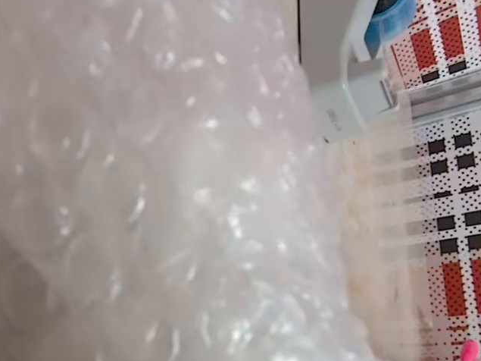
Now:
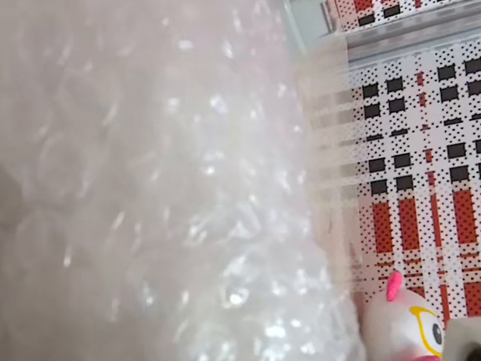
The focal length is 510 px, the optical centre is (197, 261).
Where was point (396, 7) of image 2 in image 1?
[462, 63]
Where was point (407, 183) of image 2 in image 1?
[480, 242]
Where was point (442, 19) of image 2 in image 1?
out of view
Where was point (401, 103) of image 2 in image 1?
[470, 159]
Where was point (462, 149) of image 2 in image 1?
out of view
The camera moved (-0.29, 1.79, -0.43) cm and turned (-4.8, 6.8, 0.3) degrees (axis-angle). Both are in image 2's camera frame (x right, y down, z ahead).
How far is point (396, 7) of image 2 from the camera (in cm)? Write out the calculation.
Same point in image 1: (462, 63)
Lens distortion: small, but non-square pixels can throw off triangulation
Depth by eye ≈ 69.6 cm
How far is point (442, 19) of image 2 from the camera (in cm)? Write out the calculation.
Same point in image 1: out of view, so can't triangulate
Depth by eye ≈ 69.9 cm
